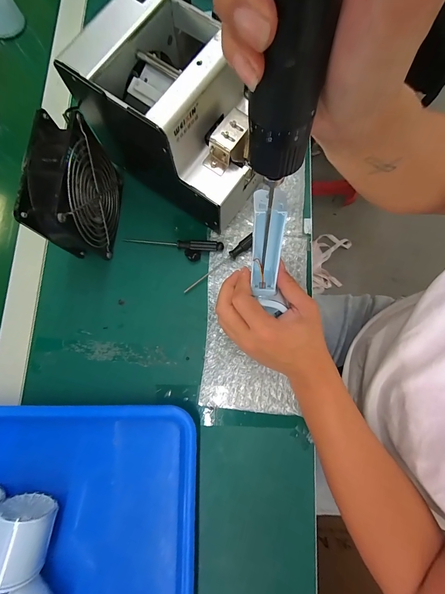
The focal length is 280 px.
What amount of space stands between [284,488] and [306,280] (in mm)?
243

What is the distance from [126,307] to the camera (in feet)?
1.151

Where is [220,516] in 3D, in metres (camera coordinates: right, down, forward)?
(-0.002, 0.243, 0.308)

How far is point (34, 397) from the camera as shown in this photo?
0.321 meters

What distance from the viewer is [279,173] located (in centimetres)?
16.4

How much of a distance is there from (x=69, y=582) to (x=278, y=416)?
284 millimetres

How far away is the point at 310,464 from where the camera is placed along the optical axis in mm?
315

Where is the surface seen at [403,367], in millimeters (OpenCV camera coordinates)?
(201, 78, 308)

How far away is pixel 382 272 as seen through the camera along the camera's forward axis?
110.1 cm

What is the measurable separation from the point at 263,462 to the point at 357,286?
959 millimetres

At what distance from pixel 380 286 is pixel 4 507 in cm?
121.4

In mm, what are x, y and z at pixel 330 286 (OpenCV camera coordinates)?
(420, -39, 1080)

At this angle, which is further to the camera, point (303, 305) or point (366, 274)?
point (366, 274)

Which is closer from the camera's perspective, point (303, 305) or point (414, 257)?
point (303, 305)

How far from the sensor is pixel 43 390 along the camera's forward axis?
1.068ft

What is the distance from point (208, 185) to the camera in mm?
302

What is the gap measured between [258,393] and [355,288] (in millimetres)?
931

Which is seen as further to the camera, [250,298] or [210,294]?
[210,294]

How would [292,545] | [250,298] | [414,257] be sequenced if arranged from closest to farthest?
[250,298] < [292,545] < [414,257]

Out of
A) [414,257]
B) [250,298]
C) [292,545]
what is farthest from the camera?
[414,257]

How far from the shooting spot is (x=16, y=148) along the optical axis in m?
0.444

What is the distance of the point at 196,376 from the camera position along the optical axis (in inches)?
13.17

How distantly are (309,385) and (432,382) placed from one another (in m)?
0.118
